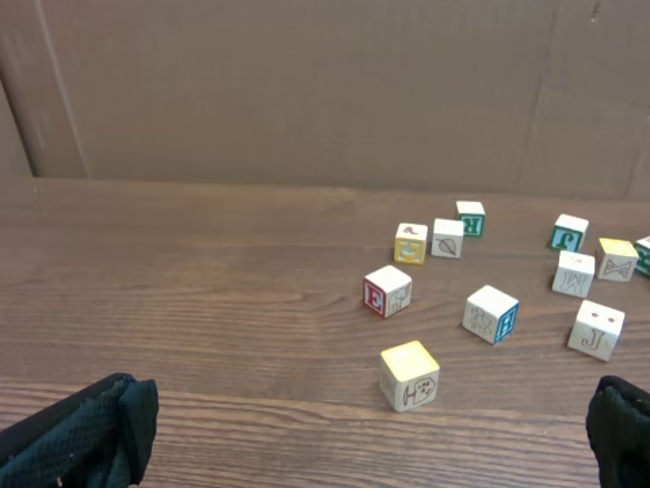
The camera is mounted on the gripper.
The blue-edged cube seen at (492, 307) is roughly 42 mm across.
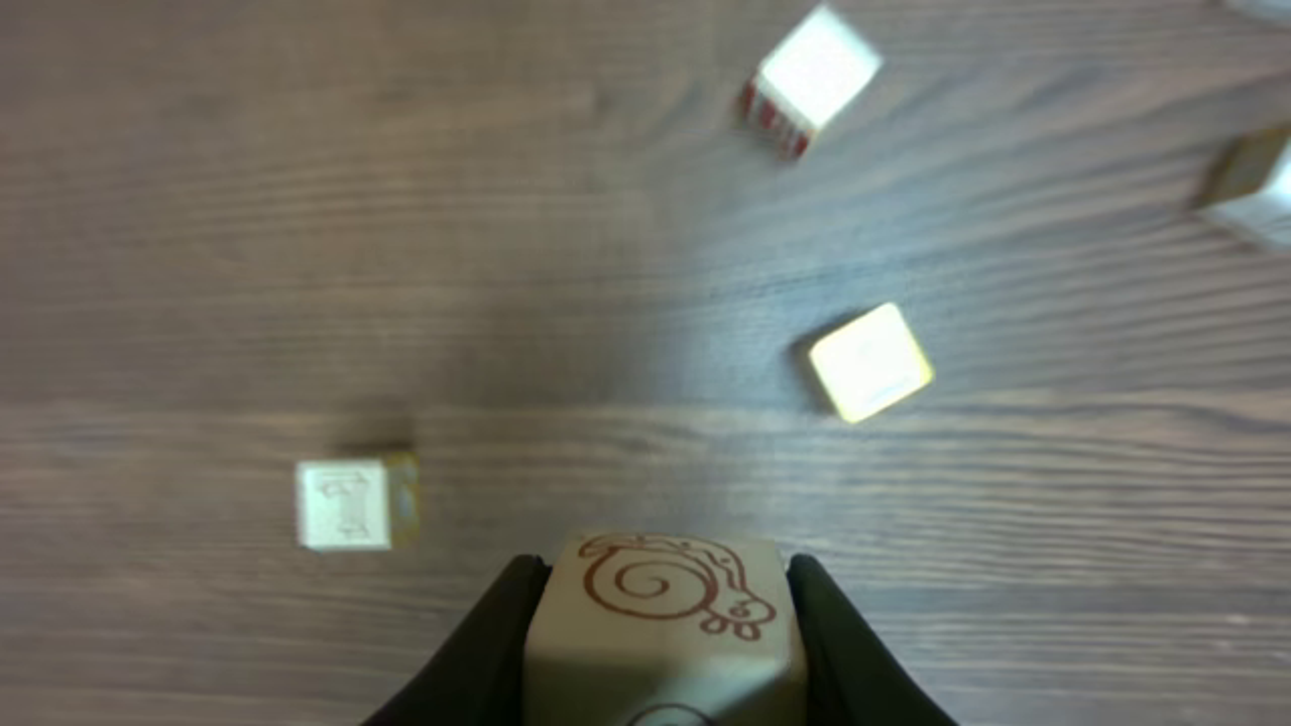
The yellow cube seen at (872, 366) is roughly 33 mm across.
